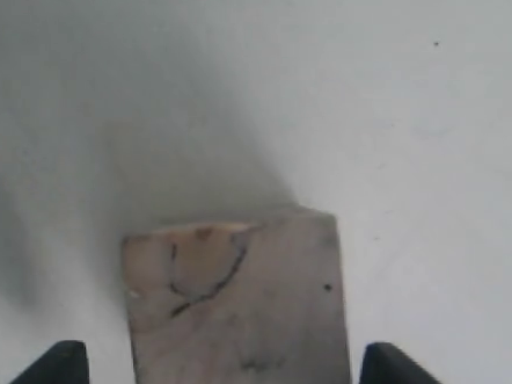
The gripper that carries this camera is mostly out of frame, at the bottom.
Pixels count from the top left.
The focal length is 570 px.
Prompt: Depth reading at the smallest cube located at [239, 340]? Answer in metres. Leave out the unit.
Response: 0.102

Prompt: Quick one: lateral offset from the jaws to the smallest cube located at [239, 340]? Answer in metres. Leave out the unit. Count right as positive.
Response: 0.003

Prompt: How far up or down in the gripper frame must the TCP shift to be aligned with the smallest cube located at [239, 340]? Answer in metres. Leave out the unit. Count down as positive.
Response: -0.017

